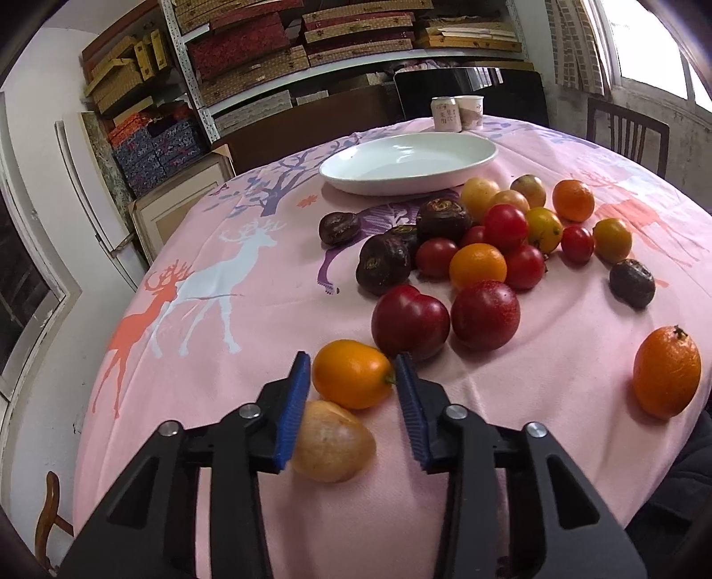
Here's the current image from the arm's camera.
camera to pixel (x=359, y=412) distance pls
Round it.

around 13 cm

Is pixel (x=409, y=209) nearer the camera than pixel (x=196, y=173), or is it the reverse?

pixel (x=409, y=209)

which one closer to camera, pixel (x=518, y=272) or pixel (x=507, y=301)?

pixel (x=507, y=301)

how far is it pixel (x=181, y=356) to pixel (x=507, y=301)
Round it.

around 23 cm

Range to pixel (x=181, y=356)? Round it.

around 19 cm

